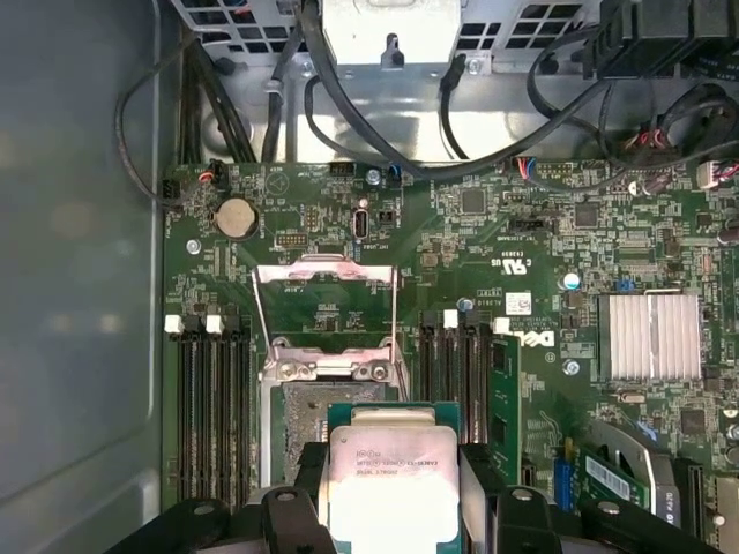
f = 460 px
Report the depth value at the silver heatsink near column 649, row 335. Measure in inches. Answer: about 8.8 in
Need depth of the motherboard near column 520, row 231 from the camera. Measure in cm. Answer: about 23.4 cm
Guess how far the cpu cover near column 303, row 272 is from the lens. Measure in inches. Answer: about 9.3 in
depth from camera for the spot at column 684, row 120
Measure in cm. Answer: about 24.4 cm
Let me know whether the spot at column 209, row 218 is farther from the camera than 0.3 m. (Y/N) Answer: N
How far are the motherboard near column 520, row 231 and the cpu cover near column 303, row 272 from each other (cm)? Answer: about 11.3 cm
